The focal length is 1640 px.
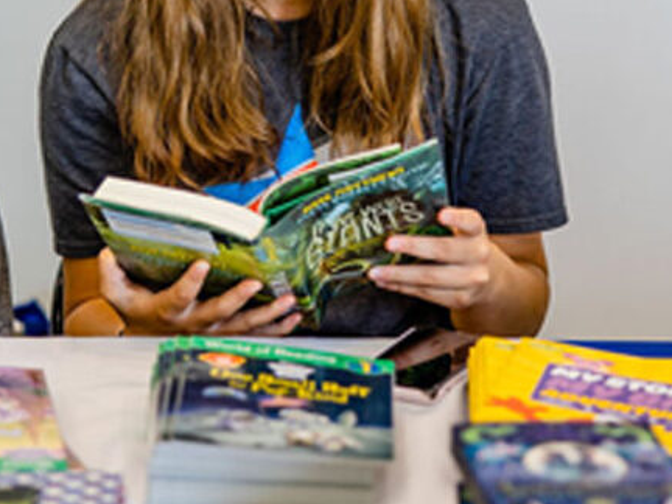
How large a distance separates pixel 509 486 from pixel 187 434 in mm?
315

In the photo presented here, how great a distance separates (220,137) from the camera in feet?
6.27

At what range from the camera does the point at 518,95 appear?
200cm

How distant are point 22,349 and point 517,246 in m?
0.64

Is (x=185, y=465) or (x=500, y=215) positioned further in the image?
(x=500, y=215)

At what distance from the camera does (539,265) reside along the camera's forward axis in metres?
2.05

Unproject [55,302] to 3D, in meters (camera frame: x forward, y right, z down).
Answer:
(2.25, -0.39, 0.07)

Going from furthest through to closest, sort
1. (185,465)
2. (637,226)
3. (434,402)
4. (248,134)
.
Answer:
(637,226) → (248,134) → (434,402) → (185,465)

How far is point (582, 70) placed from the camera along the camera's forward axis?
2939 mm

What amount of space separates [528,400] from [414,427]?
0.36 feet

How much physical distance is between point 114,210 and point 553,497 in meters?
0.59

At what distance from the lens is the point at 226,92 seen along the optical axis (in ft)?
6.30

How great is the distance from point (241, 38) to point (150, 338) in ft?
1.30

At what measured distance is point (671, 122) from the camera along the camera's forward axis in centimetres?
296

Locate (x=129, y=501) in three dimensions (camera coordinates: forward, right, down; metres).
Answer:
(1.38, -0.17, 0.21)

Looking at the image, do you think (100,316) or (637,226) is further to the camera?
(637,226)

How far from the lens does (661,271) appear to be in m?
3.02

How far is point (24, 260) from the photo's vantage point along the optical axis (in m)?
3.65

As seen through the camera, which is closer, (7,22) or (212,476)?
(212,476)

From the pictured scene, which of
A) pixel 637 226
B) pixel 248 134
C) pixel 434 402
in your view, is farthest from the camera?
pixel 637 226

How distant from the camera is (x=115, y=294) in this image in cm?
179

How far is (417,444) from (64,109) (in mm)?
715

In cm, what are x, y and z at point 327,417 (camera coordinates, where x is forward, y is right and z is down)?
(143, -1, 14)
